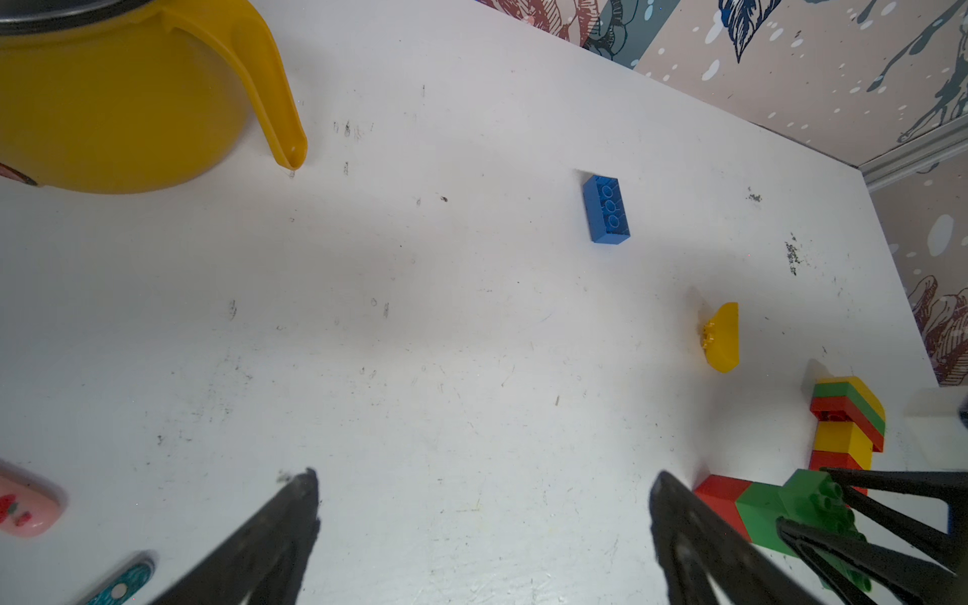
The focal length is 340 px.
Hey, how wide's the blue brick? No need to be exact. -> Approx. 0.04 m.
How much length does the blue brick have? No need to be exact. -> Approx. 0.07 m.
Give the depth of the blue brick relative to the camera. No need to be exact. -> Approx. 0.35 m.
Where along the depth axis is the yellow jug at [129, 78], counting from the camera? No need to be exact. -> Approx. 0.16 m.
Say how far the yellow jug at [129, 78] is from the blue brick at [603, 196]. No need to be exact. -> Approx. 0.35 m.
